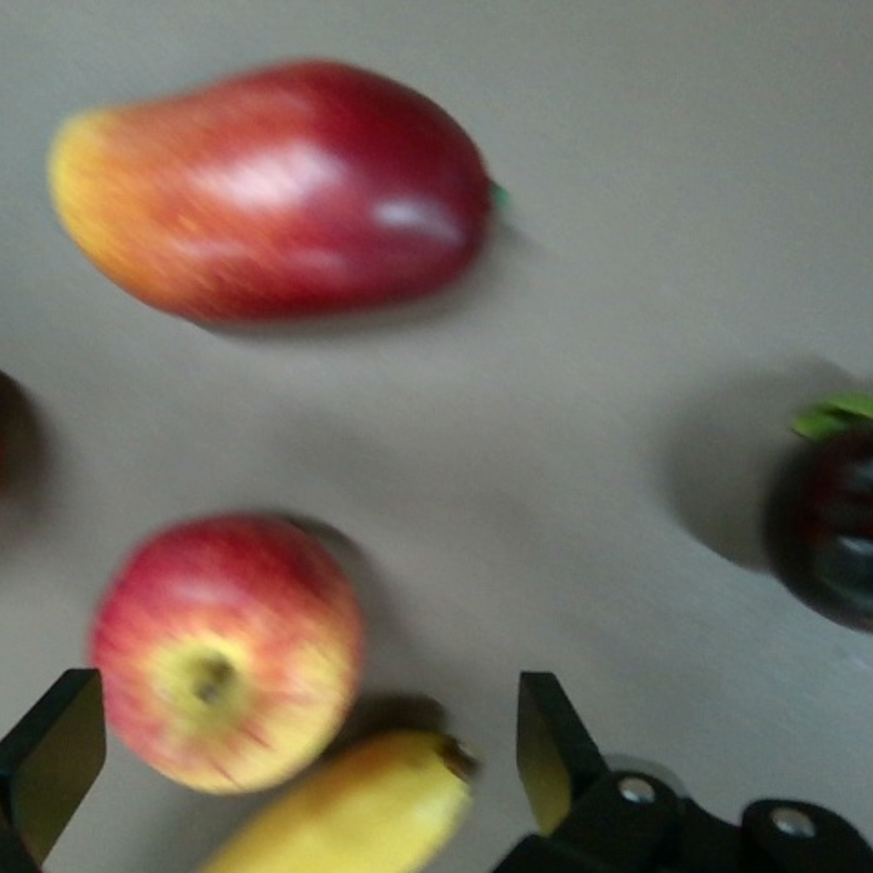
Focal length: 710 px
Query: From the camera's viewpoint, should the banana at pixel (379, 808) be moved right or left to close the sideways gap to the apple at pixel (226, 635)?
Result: left
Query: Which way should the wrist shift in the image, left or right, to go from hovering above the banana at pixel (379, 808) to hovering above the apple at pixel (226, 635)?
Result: left
